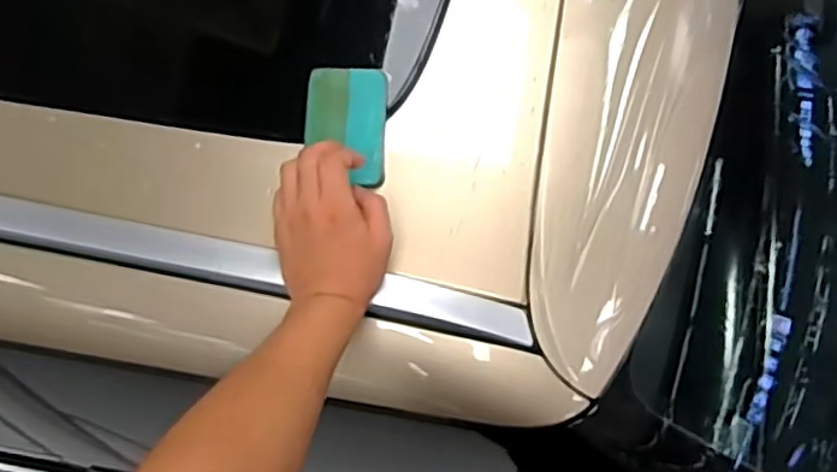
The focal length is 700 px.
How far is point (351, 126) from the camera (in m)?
0.665
